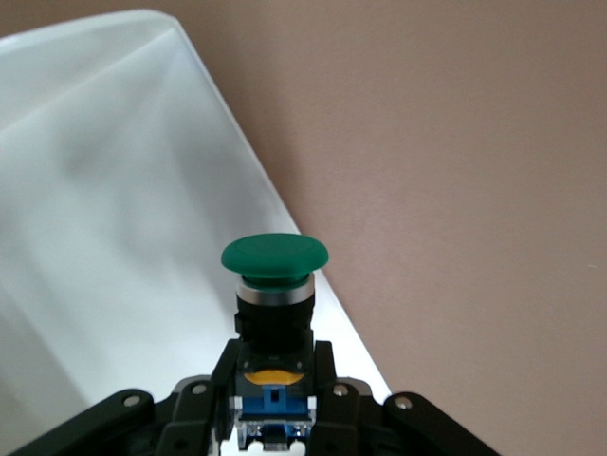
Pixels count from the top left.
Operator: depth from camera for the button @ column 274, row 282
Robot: 13 centimeters
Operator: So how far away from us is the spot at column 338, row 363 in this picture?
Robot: 30 centimeters
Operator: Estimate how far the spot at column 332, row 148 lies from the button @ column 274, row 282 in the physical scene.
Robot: 16 centimeters
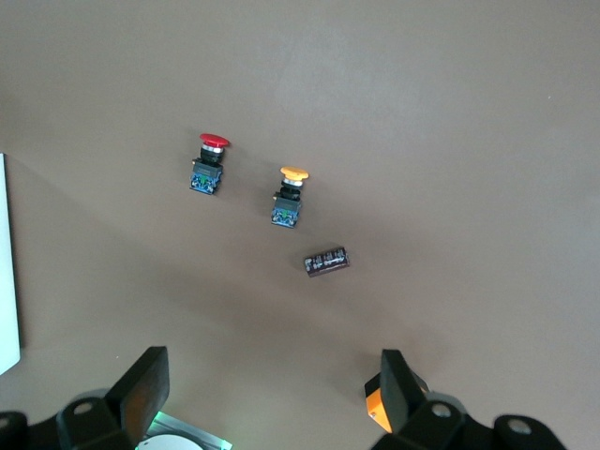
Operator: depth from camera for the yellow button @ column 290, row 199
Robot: 50 centimeters
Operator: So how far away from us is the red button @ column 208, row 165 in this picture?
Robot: 49 centimeters
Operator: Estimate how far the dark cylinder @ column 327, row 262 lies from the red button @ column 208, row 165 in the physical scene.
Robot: 21 centimeters
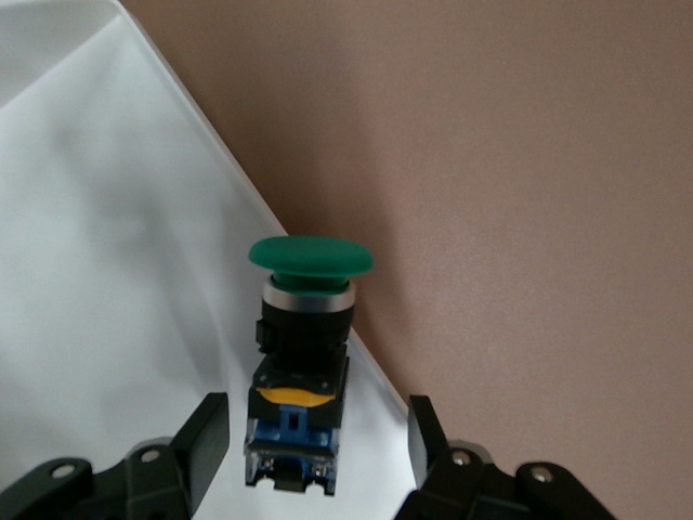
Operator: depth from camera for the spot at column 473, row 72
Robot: 22 centimeters
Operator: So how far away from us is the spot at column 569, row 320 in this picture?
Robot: 23 centimeters
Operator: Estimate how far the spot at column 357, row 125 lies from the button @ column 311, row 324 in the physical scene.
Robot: 13 centimeters
